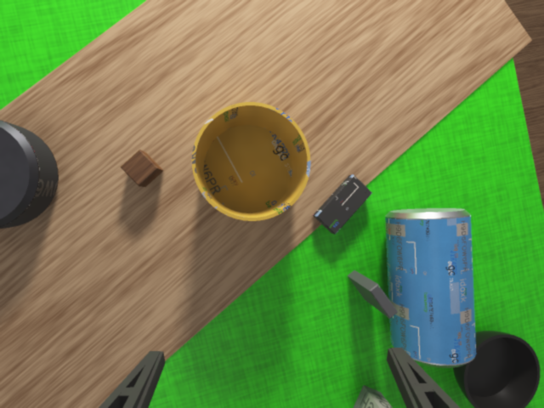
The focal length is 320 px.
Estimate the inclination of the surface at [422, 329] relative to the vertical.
48 deg.
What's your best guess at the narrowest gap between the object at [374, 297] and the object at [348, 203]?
4 centimeters.
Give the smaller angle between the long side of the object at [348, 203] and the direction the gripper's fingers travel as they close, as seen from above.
46 deg.
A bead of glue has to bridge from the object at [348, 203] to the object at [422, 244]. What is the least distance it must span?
2 centimeters.
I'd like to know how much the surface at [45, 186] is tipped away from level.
90 deg.
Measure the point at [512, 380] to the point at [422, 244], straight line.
20 centimeters.
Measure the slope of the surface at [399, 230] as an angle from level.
69 deg.
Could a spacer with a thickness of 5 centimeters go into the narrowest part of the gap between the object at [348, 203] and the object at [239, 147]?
No.
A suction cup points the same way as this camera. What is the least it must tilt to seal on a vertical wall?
83 deg.
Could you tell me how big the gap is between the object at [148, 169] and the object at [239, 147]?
3 centimeters.
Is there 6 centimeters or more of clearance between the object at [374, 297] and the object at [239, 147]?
Yes.
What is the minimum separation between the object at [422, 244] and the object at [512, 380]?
2 centimeters.
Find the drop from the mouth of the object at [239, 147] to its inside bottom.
6 centimeters.
